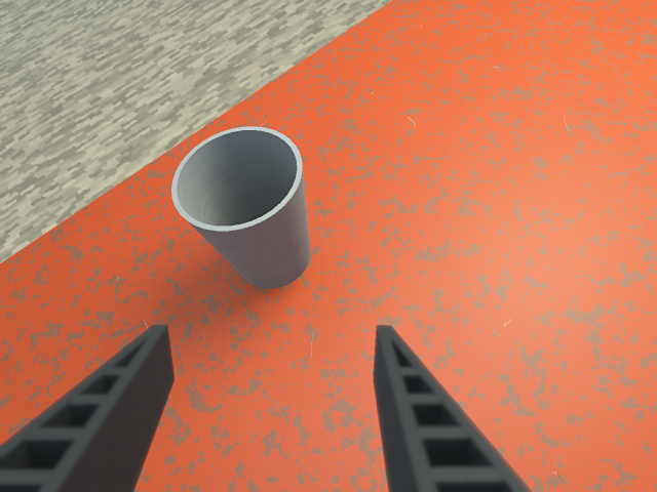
1. Can you measure the cup at <244, 193> to pixel <180, 199>?
6 cm.
2. Estimate, in the real 3D scene, the distance from pixel <285, 434> to pixel <504, 162>.
25 cm.
3. Which one's further back, pixel <566, 415> or the cup at <244, 193>?
The cup at <244, 193>.
4. Pixel <504, 162> is how far from the camera?
36 cm.
5. does the camera sit more than 91 cm from pixel <28, 23>
(yes/no)
Yes.
6. Is pixel <285, 434> further back in the scene than pixel <396, 152>? (yes/no)
No.
7. I'm wondering how far pixel <566, 415> is from pixel <608, 332>.
6 cm.
